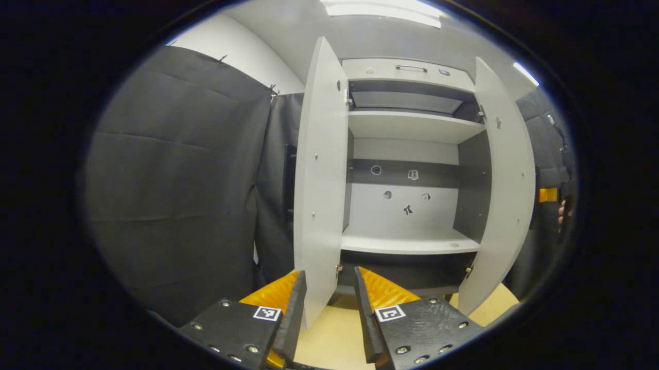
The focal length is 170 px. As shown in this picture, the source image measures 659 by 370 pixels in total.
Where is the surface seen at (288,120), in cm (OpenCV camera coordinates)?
(-31.7, -58.5, 115.2)

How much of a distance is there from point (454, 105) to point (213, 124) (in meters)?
1.288

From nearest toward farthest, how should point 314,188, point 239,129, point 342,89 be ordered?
point 314,188
point 342,89
point 239,129

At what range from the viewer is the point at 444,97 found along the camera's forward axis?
46.4 cm

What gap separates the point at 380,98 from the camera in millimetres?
605

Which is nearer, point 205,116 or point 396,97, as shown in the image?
point 396,97

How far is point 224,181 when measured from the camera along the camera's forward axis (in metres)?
0.865

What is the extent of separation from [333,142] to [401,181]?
19.15 inches

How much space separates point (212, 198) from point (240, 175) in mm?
272

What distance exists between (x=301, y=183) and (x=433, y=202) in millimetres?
692

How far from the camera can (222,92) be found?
73.5cm

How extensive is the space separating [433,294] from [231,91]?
5.313 ft

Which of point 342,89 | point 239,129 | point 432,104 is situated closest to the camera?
point 342,89

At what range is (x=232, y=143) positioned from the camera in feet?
2.980

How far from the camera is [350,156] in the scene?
66.9 centimetres

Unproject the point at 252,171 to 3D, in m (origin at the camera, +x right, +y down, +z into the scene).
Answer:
(-0.546, -0.126, 1.072)

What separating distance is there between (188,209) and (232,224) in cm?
33.2

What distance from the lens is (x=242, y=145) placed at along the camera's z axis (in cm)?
98.6

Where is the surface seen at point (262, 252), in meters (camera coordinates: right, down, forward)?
(-0.502, 0.557, 1.079)

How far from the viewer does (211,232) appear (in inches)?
29.70

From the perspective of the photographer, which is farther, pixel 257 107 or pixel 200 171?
pixel 257 107

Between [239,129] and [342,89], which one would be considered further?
[239,129]

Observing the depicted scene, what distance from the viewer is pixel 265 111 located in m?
1.166
